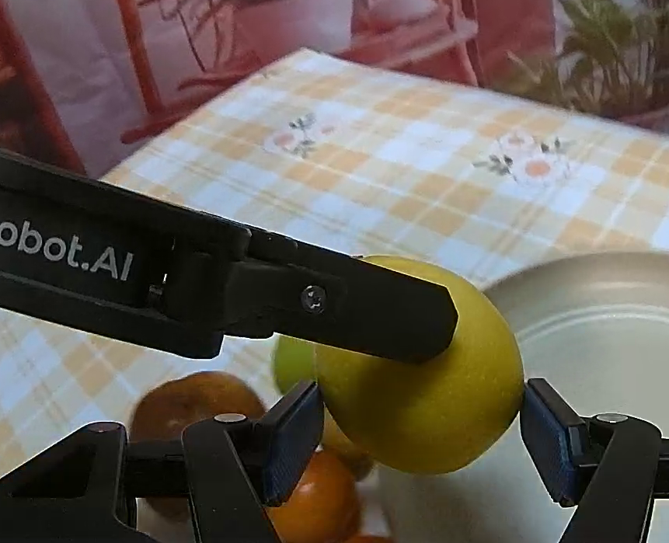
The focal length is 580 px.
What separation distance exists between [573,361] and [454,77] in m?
0.558

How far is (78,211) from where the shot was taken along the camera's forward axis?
2.69 inches

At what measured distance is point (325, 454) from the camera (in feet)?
0.718

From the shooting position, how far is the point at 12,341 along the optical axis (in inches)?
14.87

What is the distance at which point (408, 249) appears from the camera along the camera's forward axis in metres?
0.335

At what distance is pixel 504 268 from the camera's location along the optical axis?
0.303 metres

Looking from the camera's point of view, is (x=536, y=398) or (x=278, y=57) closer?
(x=536, y=398)

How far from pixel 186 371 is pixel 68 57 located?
479 mm

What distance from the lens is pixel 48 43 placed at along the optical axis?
1.906ft

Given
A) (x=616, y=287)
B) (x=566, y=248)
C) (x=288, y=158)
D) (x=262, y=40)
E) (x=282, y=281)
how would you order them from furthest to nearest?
(x=262, y=40), (x=288, y=158), (x=566, y=248), (x=616, y=287), (x=282, y=281)

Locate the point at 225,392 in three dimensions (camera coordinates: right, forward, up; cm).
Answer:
(-4.5, 22.8, -4.9)

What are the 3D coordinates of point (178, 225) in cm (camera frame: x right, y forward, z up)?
(-2.0, 7.3, 0.6)

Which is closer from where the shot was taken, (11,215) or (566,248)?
(11,215)

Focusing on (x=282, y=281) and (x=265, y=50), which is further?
(x=265, y=50)

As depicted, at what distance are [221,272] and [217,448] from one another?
0.103 ft

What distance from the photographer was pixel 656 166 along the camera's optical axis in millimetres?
332

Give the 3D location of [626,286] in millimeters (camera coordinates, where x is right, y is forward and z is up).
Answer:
(137, 248, -8)

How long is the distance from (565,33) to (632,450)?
0.756 m

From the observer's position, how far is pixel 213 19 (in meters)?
0.613

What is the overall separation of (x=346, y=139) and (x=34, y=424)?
0.307 meters

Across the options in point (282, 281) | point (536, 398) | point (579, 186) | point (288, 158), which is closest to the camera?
point (282, 281)

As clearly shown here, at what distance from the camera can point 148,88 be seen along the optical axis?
65.4cm

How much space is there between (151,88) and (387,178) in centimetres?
40.0
